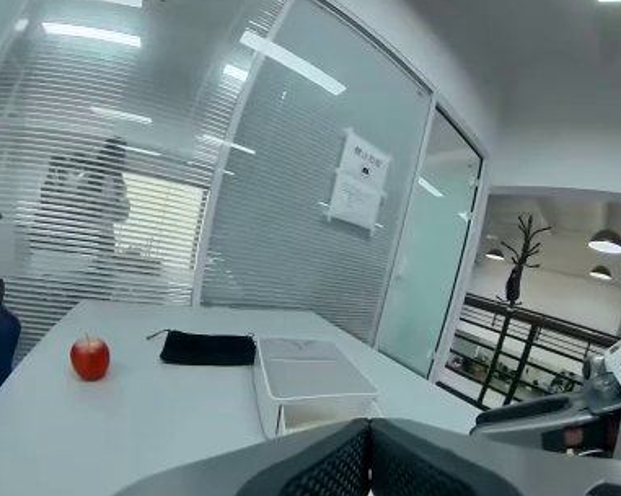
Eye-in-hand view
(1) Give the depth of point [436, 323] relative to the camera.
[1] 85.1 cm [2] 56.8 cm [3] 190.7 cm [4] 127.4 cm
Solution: [3]
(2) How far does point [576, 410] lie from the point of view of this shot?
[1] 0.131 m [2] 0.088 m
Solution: [2]
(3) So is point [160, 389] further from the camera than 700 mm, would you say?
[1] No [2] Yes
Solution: [1]
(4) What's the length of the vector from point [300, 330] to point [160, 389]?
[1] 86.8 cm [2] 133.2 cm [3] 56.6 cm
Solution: [3]
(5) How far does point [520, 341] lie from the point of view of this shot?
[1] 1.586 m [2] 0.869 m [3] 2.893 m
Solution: [1]
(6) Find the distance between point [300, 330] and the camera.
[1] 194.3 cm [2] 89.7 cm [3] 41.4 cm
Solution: [2]
